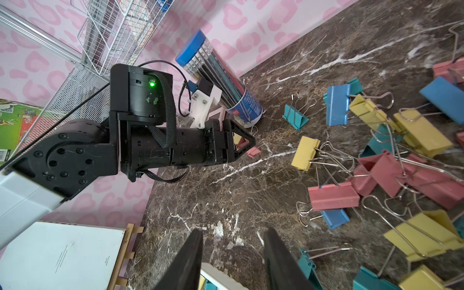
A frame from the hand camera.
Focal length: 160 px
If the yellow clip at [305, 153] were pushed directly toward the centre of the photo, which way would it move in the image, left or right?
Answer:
Left.
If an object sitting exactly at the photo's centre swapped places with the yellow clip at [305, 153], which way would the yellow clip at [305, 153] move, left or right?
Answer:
Left.
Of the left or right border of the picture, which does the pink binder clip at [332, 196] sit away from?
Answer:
Left.
